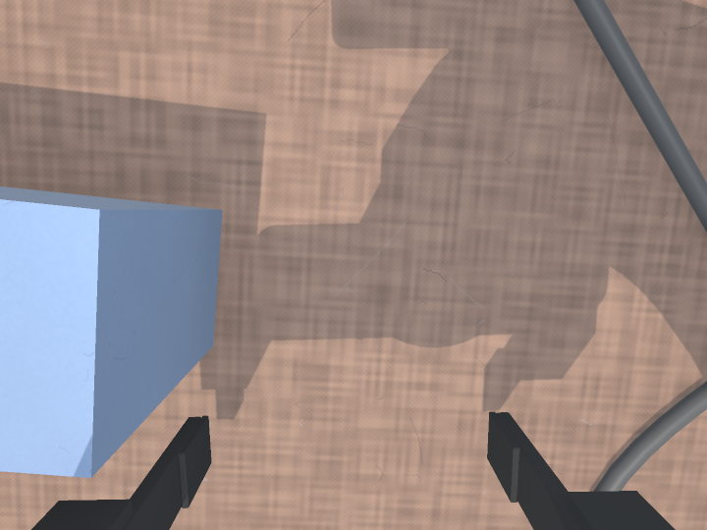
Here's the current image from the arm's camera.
Operator: Checking: how far is the spot at pixel 571,299 from my camera right now?
Robot: around 13.5 cm
Operator: How far from the spot at pixel 571,299 is the spot at pixel 314,216?
Robot: around 8.5 cm
Operator: Work out how far the spot at pixel 354,53 is from the camera's viewpoint.
Robot: around 12.3 cm
Operator: Distance of the spot at pixel 667,474 relative to the spot at pixel 253,204?
Robot: around 16.4 cm
Operator: How far into the scene is the spot at pixel 675,371, counting from the camera?
Robot: around 14.0 cm
Operator: How far does the spot at pixel 580,155 sit from the spot at pixel 354,53?
Robot: around 7.5 cm
